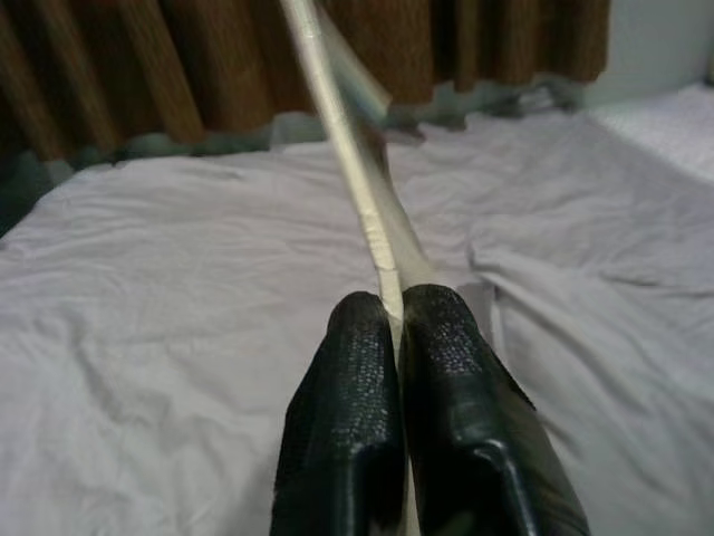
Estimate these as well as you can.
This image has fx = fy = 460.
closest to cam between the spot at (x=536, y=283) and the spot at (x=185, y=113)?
The spot at (x=536, y=283)
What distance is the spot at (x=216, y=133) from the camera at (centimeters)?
107.8 centimeters
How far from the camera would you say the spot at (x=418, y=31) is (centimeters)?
90.2 centimeters
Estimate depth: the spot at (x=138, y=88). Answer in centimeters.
100.5 centimeters
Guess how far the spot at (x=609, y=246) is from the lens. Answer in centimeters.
65.0 centimeters
